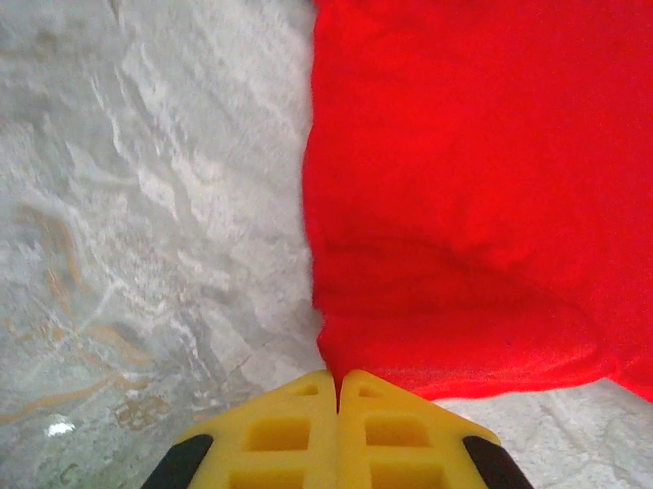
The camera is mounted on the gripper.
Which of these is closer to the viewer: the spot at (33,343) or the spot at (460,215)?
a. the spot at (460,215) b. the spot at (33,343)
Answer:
b. the spot at (33,343)
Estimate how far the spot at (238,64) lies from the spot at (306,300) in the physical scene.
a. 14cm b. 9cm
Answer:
a. 14cm
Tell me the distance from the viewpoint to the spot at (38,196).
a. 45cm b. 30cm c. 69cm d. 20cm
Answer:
d. 20cm
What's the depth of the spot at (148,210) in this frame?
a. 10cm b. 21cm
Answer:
b. 21cm
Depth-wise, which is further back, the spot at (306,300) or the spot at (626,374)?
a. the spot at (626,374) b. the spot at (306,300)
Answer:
a. the spot at (626,374)
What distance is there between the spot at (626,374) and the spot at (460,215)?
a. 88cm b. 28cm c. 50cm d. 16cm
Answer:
d. 16cm
